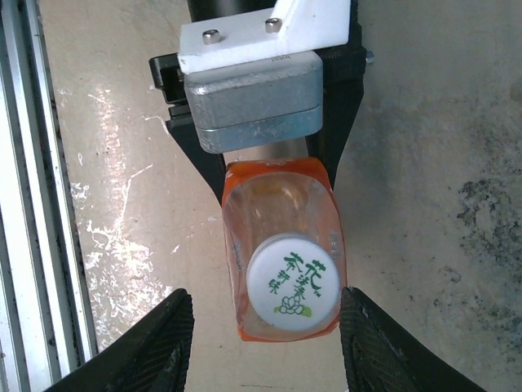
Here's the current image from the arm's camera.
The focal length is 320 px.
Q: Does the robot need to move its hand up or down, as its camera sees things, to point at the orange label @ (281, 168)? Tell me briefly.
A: Up in the wrist-cam view.
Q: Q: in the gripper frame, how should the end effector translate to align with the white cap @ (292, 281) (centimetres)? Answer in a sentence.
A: It needs 0.8 centimetres right and 0.7 centimetres up.
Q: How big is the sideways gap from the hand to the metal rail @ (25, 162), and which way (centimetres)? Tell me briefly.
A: 22.9 centimetres left, roughly.
